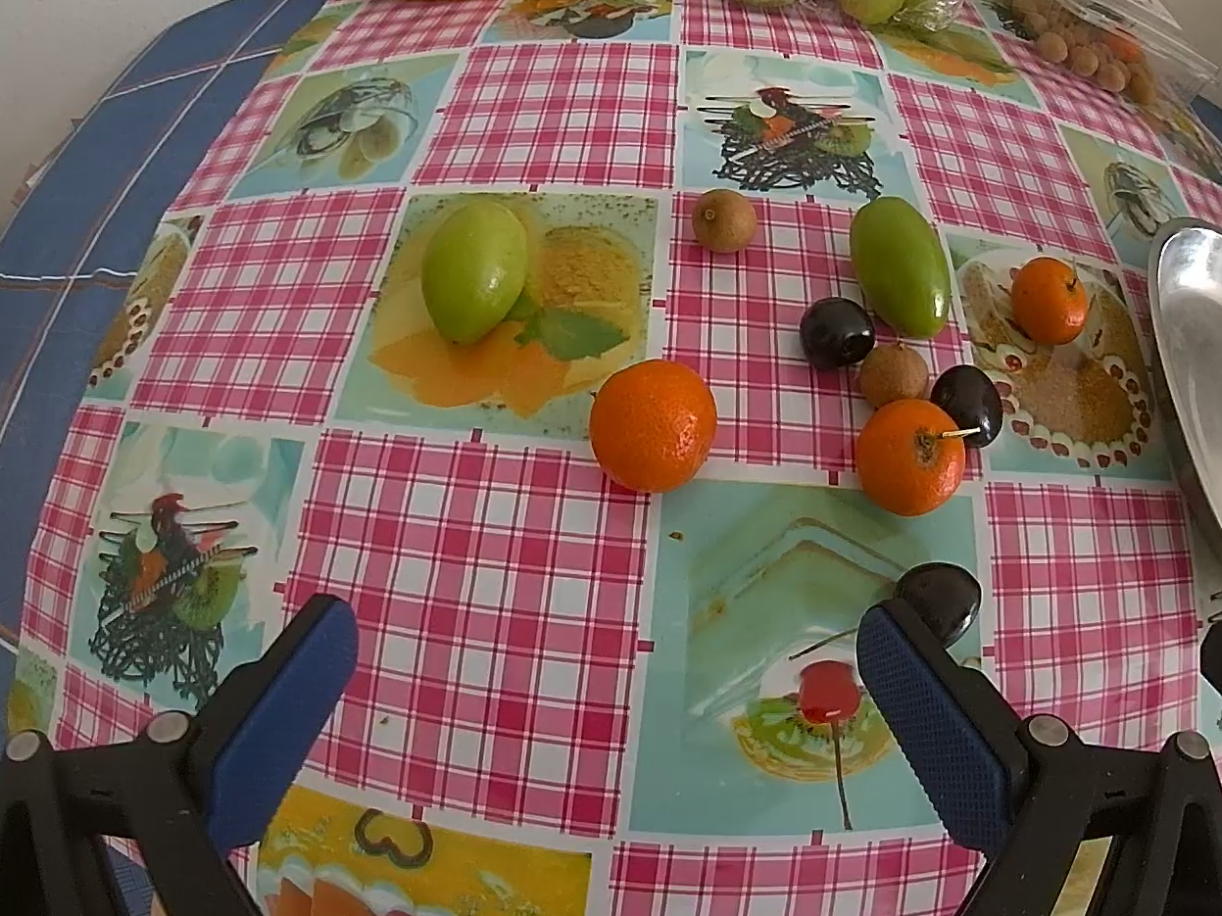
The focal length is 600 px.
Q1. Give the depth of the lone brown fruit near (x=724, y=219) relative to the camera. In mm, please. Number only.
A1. 209

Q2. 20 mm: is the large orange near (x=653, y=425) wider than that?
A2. yes

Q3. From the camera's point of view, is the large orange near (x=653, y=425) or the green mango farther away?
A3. green mango

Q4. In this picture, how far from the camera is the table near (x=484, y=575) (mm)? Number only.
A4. 182

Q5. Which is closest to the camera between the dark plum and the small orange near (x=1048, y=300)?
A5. dark plum

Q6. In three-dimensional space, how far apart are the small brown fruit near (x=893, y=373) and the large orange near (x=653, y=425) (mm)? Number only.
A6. 84

